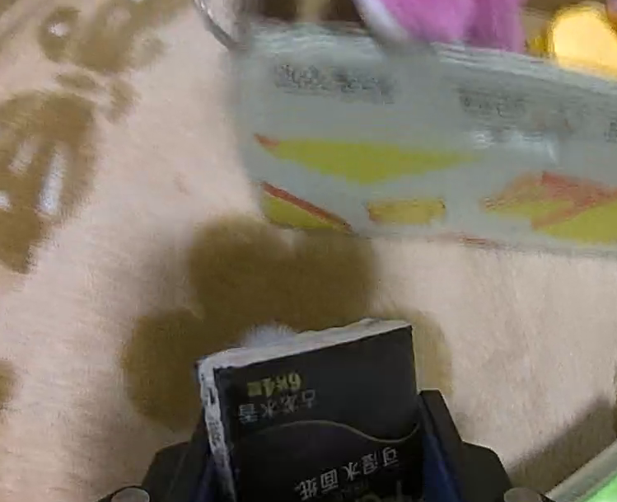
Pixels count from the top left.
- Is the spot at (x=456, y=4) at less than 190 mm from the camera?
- yes
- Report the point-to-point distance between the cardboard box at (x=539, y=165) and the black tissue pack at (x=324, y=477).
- They're about 99 mm apart.
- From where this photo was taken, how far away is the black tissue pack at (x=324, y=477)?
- About 96 mm from the camera.
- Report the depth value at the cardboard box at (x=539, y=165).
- That's 129 mm.
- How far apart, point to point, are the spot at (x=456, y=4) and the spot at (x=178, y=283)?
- Roughly 140 mm.
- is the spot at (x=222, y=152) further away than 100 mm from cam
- yes
